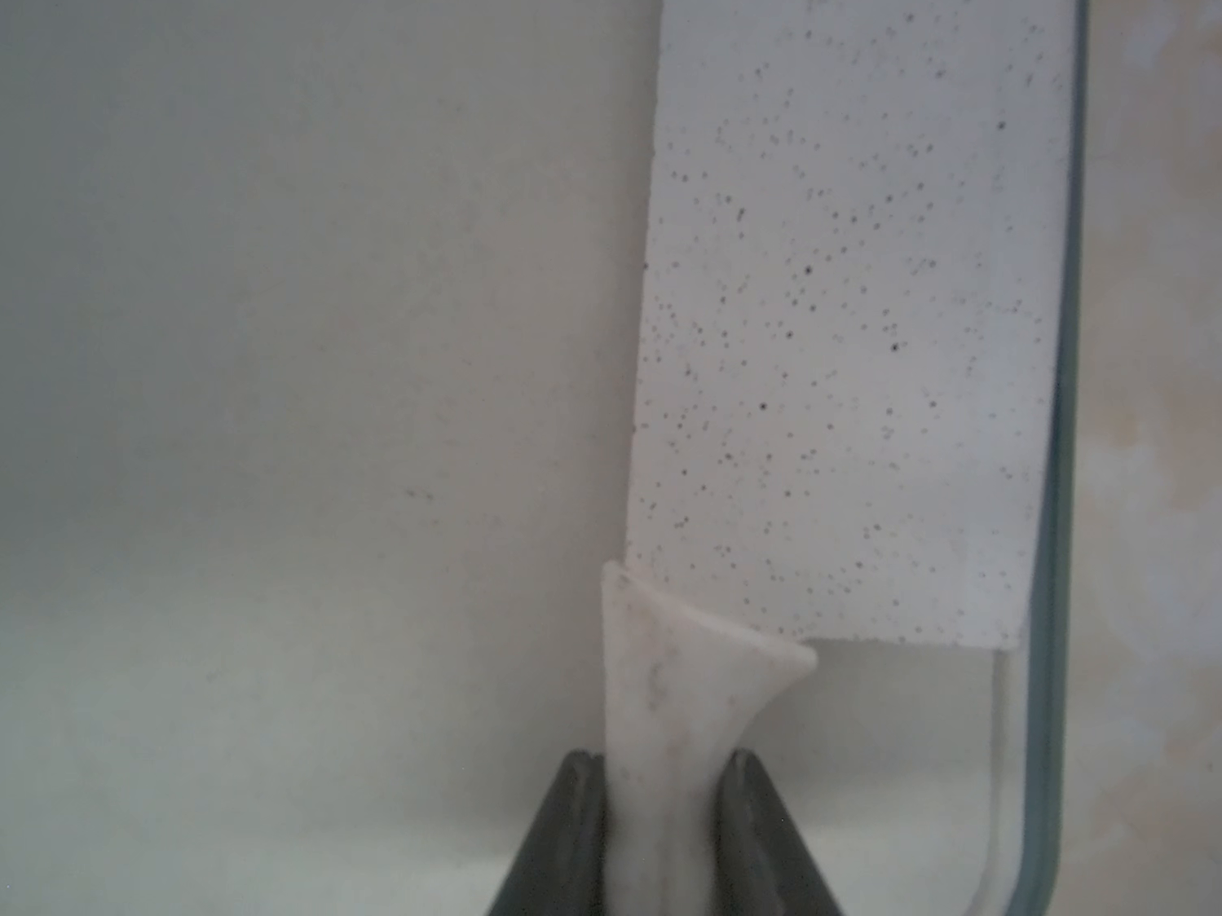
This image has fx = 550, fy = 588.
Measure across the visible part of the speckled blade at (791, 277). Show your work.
True span ≈ 7.7 cm
Edge pixels: (647, 268), (1059, 296)
Span in pixels = √((1059 − 647)² + (296 − 268)²) = 413 px
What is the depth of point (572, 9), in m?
0.092
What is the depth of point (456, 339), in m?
0.095
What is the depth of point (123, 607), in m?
0.094
